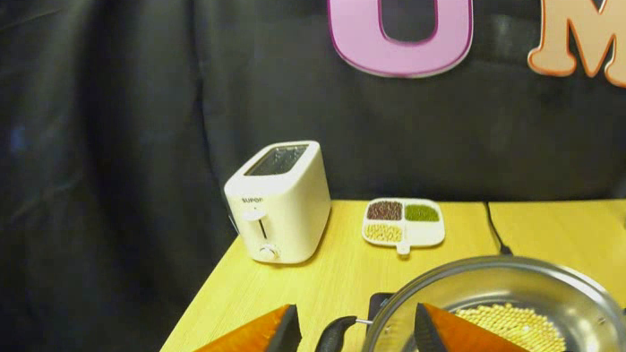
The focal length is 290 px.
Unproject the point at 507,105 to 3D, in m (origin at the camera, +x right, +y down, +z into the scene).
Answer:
(0.373, -0.165, 0.452)

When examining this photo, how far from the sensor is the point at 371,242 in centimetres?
48.5

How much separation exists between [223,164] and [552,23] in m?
0.814

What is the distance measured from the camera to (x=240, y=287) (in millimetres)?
422

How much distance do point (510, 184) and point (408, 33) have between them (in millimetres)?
424

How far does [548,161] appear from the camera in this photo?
0.470 m

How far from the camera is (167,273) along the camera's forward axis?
1.896 feet

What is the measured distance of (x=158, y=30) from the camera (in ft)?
1.591

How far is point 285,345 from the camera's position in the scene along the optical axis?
0.353 ft

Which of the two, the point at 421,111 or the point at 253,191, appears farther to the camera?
the point at 421,111

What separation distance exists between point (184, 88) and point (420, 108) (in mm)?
512

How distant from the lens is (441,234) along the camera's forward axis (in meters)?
0.474

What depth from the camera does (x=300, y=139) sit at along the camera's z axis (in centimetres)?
62.1

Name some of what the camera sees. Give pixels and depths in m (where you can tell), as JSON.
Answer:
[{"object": "steel pot", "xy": [570, 322], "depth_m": 0.180}, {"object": "black induction cooktop", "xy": [381, 302]}, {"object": "white toaster", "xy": [279, 202], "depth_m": 0.408}, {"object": "wooden table", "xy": [570, 233], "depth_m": 0.400}]

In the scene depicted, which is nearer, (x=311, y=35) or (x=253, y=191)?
(x=253, y=191)

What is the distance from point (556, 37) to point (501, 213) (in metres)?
0.450

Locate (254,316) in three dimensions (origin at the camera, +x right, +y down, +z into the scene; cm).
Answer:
(-9.1, 22.6, 36.1)

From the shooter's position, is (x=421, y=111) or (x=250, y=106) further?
(x=250, y=106)
